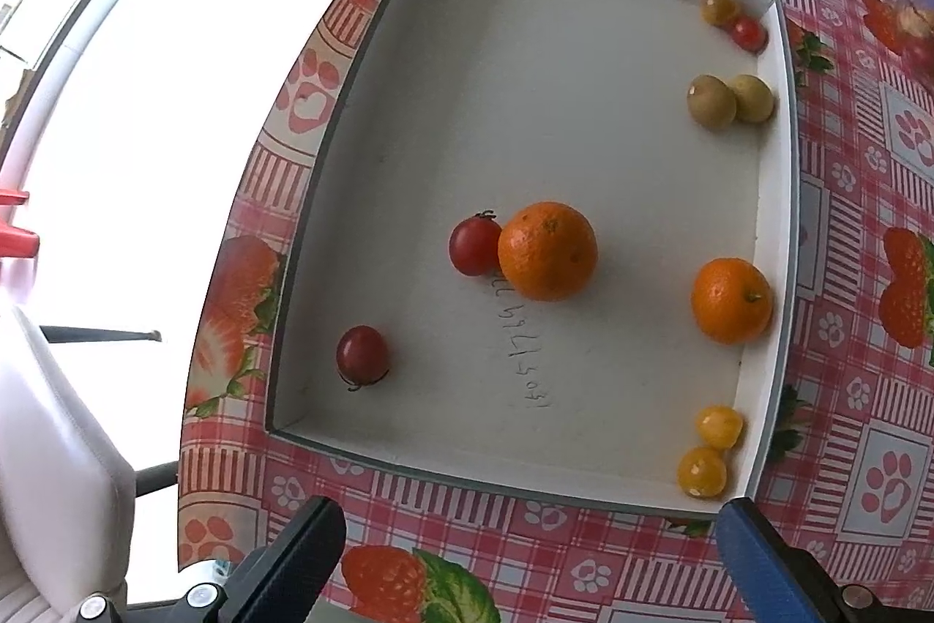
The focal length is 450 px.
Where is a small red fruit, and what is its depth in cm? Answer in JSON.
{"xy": [746, 29], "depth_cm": 18.7}
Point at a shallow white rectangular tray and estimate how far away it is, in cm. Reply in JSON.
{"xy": [523, 66], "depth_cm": 19.9}
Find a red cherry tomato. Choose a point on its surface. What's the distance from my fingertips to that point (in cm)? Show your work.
Where the fingertips would meet: pixel (529, 487), depth ≈ 13.1 cm
Red cherry tomato: pixel (474, 238), depth ≈ 18.1 cm
Forward = object depth − fingertip depth = 18.1 − 13.1 = 5.0 cm
Right of the fingertips ≈ -2.3 cm
Down from the fingertips ≈ -8.9 cm
Straight-line distance = √(forward² + right² + down²) = √(5.0² + (-2.3)² + (-8.9)²) = 10.5 cm
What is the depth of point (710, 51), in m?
0.201
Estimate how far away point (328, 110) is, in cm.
19.4
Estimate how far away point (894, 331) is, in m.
0.208
